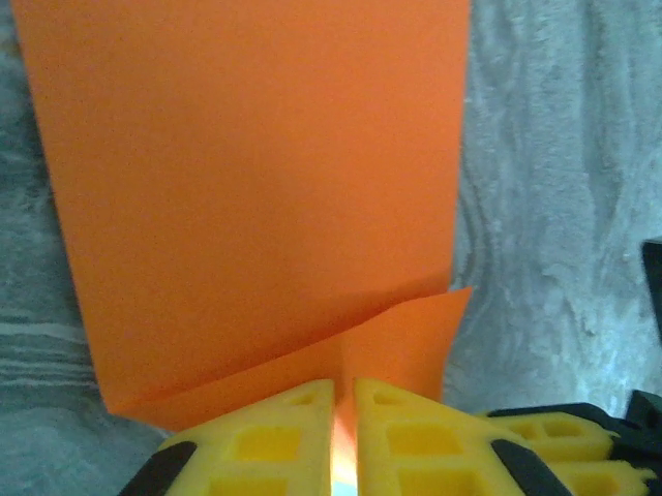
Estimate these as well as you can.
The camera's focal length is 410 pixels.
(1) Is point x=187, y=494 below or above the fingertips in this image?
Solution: Below.
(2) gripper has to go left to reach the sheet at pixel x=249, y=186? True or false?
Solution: True.
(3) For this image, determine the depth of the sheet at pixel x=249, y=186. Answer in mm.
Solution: 74 millimeters.
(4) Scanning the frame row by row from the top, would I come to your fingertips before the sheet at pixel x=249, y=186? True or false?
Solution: False.
